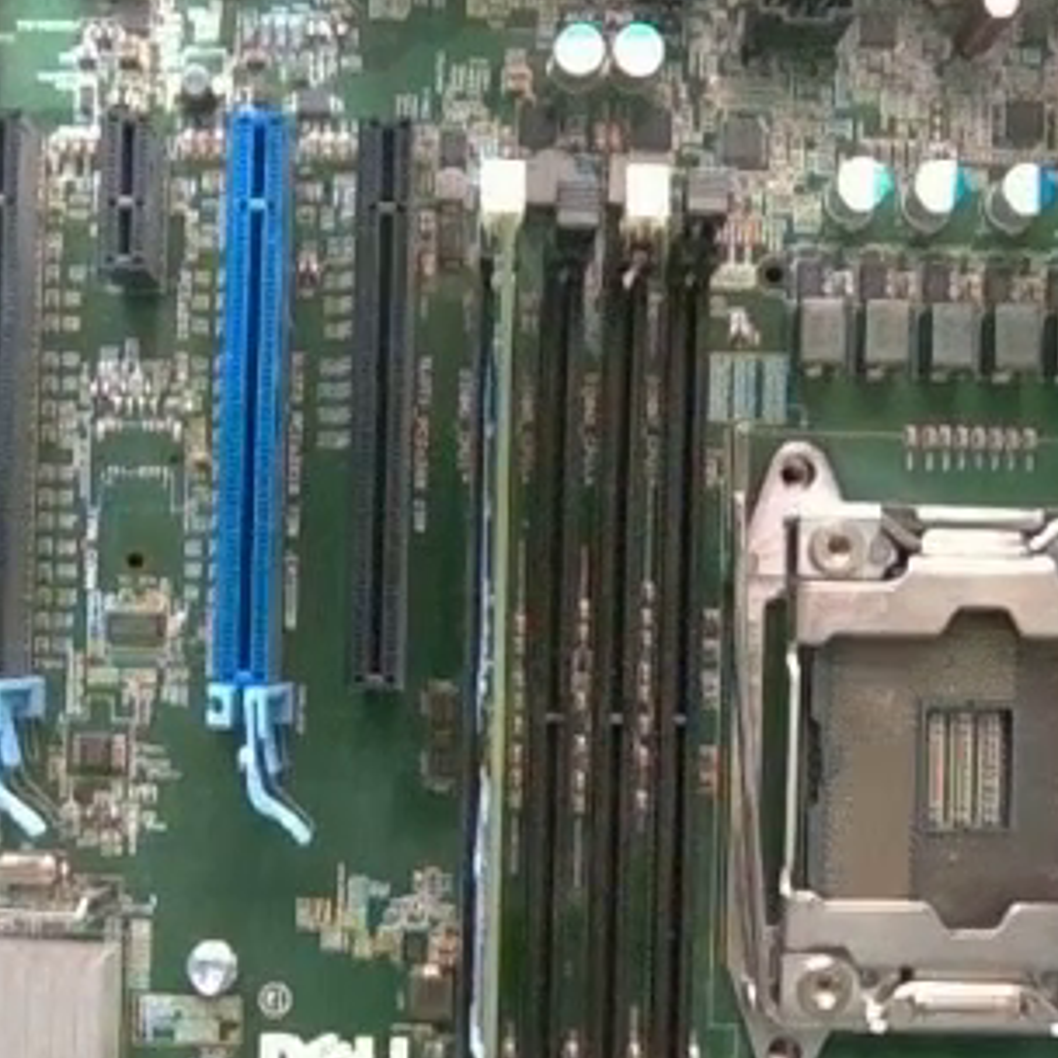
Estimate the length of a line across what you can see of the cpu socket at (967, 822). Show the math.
Physical size ≈ 8.5 cm
Edges: (964, 1033), (972, 511)
Size in pixels = sqrt((972 - 964)^2 + (1033 - 511)^2) = 522 px
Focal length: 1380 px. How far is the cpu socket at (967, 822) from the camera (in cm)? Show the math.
Depth = focal length * physical size / size in pixels = 1380 * 8.5 / 522 = 22.5 cm
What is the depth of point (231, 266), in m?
0.218
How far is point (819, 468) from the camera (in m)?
0.226
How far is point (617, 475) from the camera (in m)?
0.225
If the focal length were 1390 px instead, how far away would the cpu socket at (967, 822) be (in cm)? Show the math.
Depth = focal length * physical size / size in pixels = 1390 * 8.5 / 522 = 22.6 cm
